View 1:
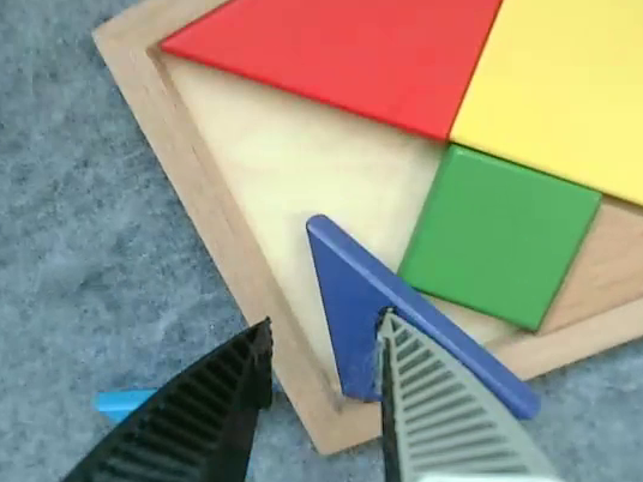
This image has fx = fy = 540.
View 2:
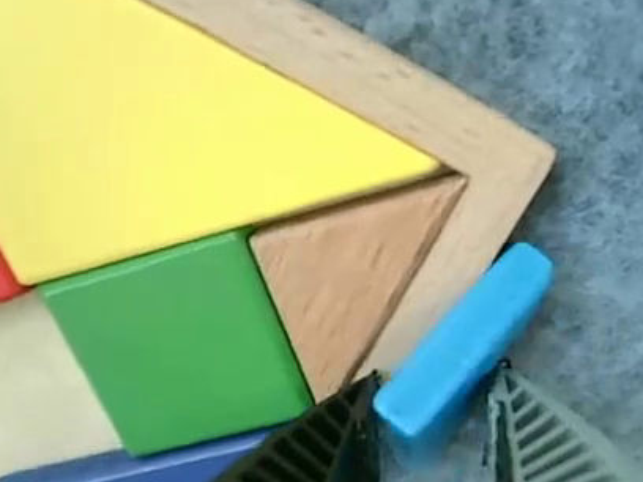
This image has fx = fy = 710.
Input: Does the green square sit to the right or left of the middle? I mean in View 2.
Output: left
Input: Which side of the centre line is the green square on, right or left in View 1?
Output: right
